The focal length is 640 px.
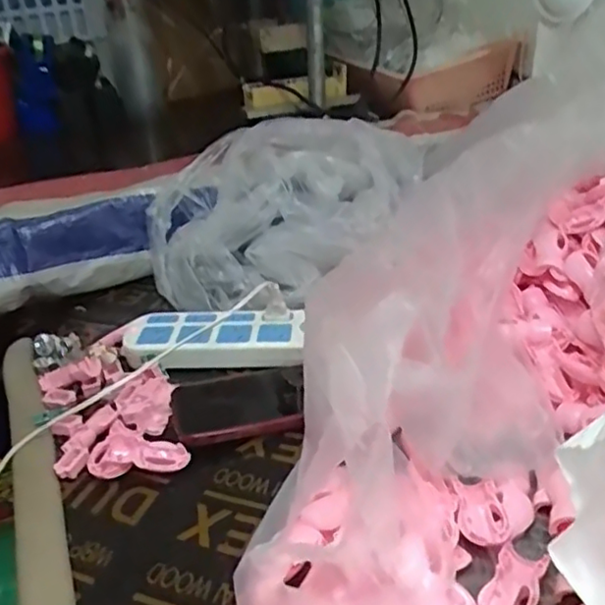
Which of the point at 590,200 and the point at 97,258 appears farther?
the point at 97,258

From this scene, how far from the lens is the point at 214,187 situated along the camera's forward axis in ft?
2.67

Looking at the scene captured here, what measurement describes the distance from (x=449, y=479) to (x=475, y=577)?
7.9cm

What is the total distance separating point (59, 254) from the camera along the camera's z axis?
2.483ft

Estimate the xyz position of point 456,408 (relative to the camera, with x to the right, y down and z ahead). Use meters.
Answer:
(0.111, 0.076, 0.460)

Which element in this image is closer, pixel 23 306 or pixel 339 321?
pixel 339 321

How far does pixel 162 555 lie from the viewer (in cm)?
46.0

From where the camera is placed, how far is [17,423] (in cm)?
72.7

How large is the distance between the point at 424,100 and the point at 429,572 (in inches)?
34.04

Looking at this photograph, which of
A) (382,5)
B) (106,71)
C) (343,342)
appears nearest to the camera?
(343,342)

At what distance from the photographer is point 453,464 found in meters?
0.48

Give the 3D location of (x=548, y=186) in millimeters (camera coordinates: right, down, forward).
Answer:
(223, -106, 577)

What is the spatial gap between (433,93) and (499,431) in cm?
73.8

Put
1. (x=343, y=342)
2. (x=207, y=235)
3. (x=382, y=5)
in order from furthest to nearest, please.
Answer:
(x=382, y=5) > (x=207, y=235) > (x=343, y=342)

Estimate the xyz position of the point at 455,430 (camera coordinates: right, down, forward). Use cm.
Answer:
(11.2, 9.4, 46.6)

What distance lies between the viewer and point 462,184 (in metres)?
0.63

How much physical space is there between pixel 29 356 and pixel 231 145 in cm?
33.9

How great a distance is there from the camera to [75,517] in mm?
496

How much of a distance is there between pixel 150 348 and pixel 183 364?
0.119 feet

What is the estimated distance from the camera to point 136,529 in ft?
1.58

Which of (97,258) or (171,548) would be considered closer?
(171,548)

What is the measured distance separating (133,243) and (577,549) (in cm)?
63.3

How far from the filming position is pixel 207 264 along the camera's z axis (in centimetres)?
73.2
